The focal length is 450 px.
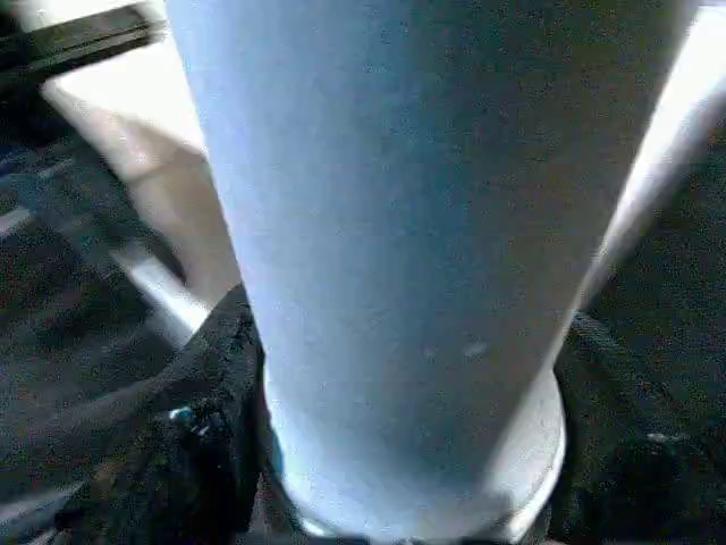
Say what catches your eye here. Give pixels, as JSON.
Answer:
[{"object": "near-corner leg", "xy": [420, 227]}]

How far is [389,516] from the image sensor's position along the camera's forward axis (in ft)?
0.24

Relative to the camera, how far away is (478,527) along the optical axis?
0.07m

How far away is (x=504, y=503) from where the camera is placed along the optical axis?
0.07 metres

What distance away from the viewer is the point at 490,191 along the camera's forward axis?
4.1cm

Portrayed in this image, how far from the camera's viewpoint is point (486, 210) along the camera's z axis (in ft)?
0.14

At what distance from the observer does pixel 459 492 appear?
71mm

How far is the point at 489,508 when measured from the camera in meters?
0.07
